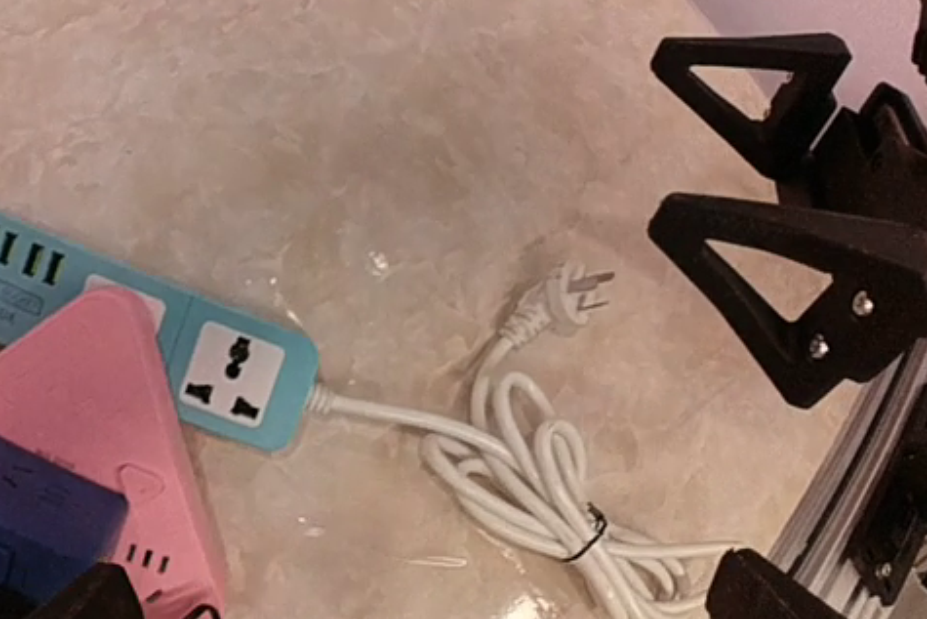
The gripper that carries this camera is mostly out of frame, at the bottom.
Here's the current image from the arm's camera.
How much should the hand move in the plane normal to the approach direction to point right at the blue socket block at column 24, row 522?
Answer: Left 11.2 centimeters, then down 5.3 centimeters
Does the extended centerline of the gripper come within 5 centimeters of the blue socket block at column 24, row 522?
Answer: No
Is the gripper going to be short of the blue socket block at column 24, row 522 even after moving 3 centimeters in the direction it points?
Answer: Yes
